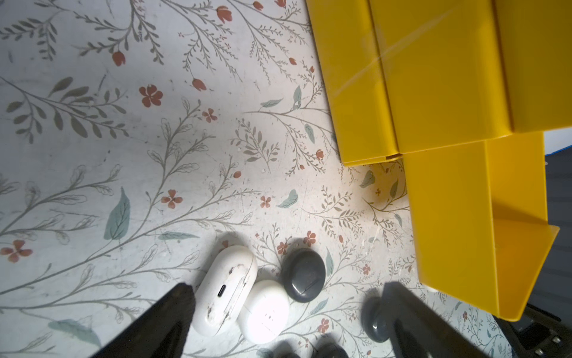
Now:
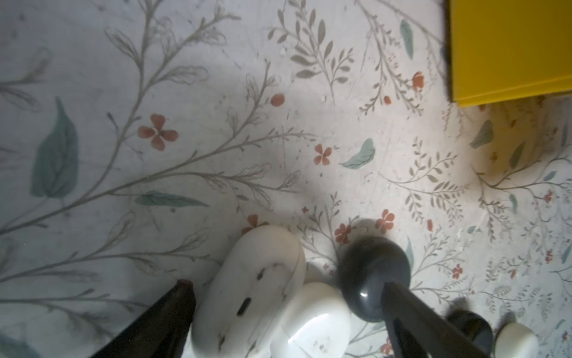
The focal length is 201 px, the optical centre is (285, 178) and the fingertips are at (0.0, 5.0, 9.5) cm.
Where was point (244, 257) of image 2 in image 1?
[220, 265]
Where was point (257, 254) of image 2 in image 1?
[227, 262]
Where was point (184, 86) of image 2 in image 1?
[186, 173]
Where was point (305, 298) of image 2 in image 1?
[259, 288]
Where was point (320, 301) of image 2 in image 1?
[267, 289]
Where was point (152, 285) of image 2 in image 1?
[165, 288]
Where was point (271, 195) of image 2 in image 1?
[236, 228]
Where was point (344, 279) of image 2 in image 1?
[284, 277]
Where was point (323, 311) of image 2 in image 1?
[269, 294]
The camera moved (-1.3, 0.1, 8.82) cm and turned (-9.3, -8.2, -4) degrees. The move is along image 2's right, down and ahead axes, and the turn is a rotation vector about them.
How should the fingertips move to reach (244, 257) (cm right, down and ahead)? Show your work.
Match in image 1: (220, 265)
Lens distortion: small, but non-square pixels can throw off triangulation
Estimated depth ≈ 8.8 cm
Right of the camera ≈ -1.8 cm
Down from the camera ≈ 3.2 cm
Offset = (right, down, depth) - fingertips = (-1.8, 3.2, 8.8) - (0.0, 5.0, 9.5) = (-1.8, -1.8, -0.7) cm
Between the fingers? no
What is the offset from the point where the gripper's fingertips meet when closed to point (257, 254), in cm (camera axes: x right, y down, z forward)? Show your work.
Match in image 1: (227, 262)
Lens distortion: small, but non-square pixels can throw off triangulation
Estimated depth ≈ 8.8 cm
Right of the camera ≈ -1.2 cm
Down from the camera ≈ 3.1 cm
Offset = (right, down, depth) - fingertips = (-1.2, 3.1, 8.8) - (0.0, 5.0, 9.5) = (-1.2, -1.9, -0.7) cm
Between the fingers? no
